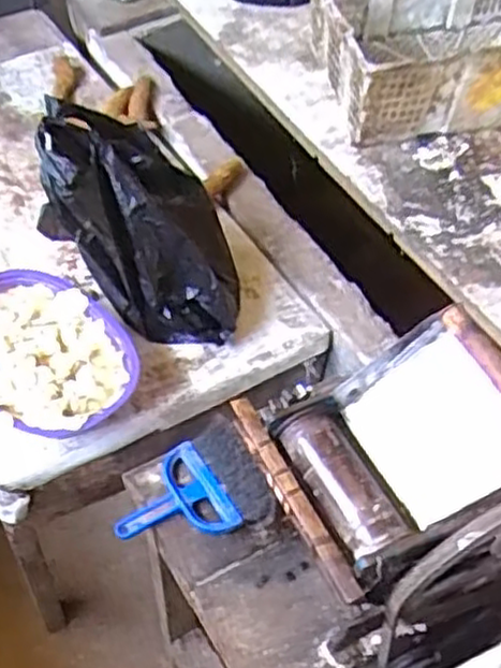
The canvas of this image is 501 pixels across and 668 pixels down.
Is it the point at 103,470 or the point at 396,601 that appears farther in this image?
the point at 103,470

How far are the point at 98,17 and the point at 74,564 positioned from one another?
1.19 m

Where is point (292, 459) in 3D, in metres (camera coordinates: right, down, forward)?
(0.040, 0.122, 0.756)

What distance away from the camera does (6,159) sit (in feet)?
4.60

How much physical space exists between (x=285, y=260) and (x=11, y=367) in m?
0.48

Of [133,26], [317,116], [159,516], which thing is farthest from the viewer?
[133,26]

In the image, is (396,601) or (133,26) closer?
(396,601)

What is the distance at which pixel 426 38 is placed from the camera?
165.5 cm

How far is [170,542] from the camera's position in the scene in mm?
930

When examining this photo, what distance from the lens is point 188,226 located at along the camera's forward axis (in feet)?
3.61

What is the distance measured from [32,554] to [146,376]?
0.34m

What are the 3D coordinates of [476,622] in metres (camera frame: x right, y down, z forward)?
(0.270, 0.345, 0.930)

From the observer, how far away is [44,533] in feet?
4.87

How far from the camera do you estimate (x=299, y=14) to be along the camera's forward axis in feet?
5.40

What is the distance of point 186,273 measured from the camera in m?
1.09

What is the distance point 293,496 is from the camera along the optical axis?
2.376 ft

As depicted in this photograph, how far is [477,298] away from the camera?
1.18 m

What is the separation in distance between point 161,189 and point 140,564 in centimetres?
79.0

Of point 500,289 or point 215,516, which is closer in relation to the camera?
point 215,516

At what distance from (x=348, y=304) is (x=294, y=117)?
48.8 cm

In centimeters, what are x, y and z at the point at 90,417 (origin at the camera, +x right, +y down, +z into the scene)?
(-20.7, 10.7, 98.9)

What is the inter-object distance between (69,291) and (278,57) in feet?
2.33

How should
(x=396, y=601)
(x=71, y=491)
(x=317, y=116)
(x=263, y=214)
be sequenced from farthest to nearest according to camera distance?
(x=317, y=116)
(x=263, y=214)
(x=71, y=491)
(x=396, y=601)
